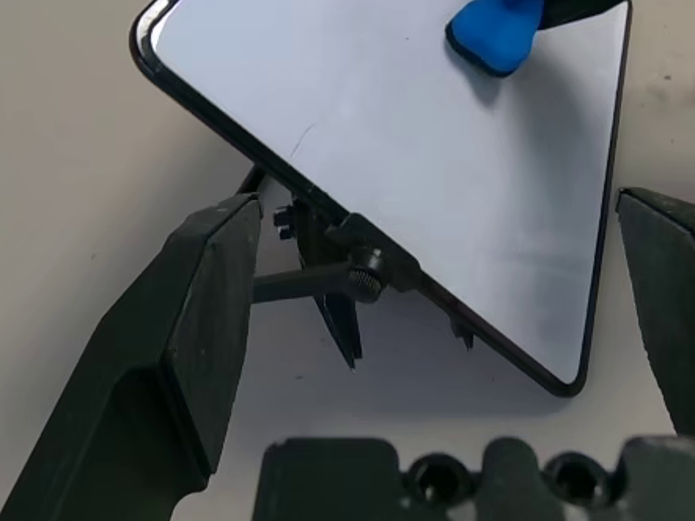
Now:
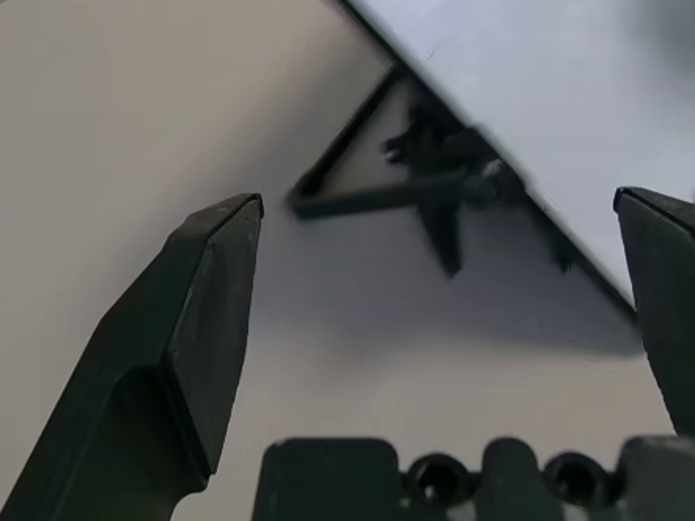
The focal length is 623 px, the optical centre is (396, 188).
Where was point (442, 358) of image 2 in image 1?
hidden
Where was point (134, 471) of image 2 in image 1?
on the gripper
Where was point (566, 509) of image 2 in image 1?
on the gripper
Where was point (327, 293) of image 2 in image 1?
hidden
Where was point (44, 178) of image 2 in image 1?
out of view
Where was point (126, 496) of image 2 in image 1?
on the gripper
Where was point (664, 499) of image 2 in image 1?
on the gripper
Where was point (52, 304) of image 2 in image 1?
out of view
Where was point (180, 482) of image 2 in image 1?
on the gripper
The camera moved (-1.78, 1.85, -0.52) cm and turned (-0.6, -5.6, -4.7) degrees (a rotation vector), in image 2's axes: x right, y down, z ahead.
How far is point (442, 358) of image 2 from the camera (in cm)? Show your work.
Match in image 1: hidden, so can't triangulate
Depth by eye: about 23.7 cm
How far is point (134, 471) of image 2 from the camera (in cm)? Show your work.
Match in image 1: it moves with the camera, so can't triangulate
Depth by eye: about 7.5 cm
